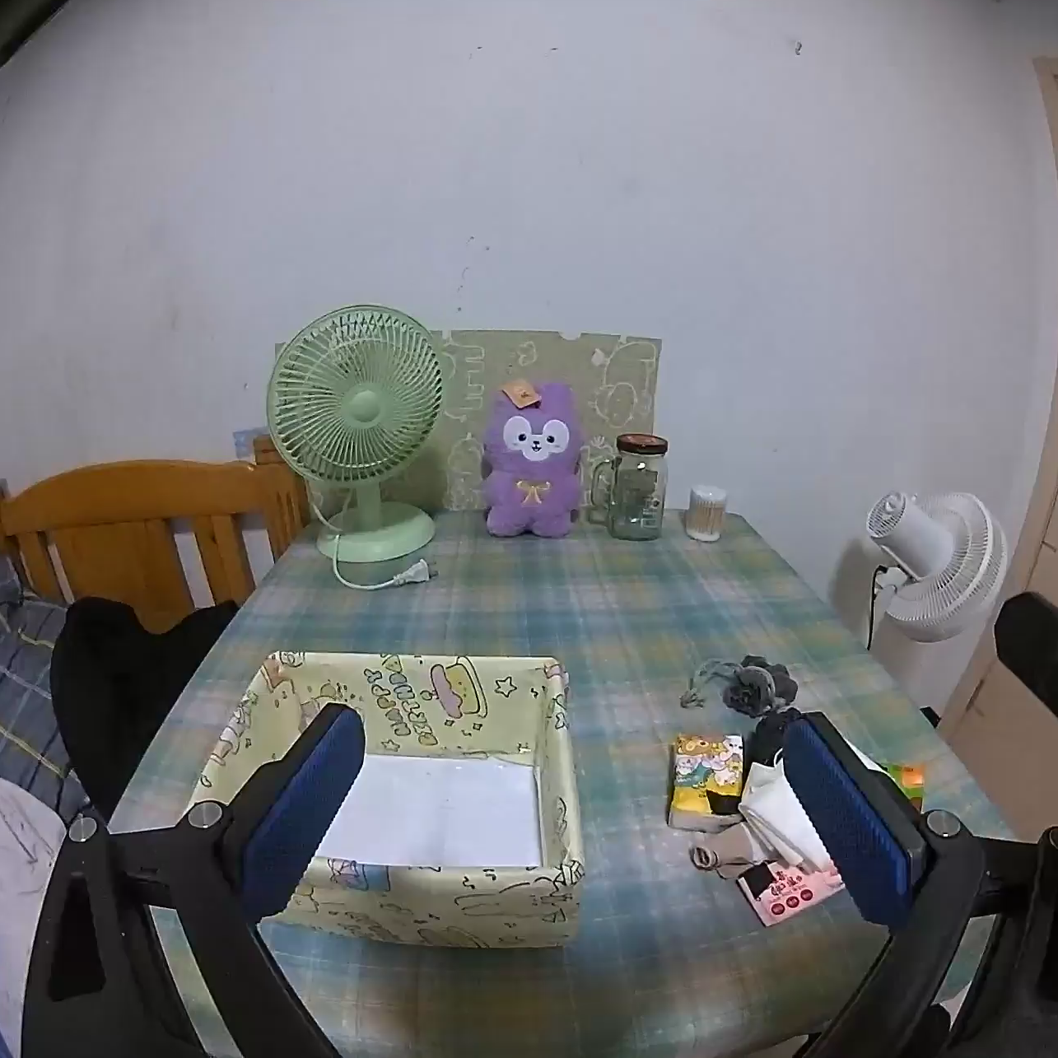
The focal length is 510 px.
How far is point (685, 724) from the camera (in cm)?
39.9
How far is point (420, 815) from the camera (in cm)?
29.3
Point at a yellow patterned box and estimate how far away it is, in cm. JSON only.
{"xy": [421, 706], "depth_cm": 31.3}
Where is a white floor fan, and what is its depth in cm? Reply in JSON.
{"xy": [946, 547], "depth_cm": 70.5}
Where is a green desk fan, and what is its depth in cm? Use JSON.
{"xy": [356, 383], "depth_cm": 49.4}
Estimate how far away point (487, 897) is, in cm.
18.1
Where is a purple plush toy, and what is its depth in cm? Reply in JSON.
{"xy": [534, 442], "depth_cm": 67.8}
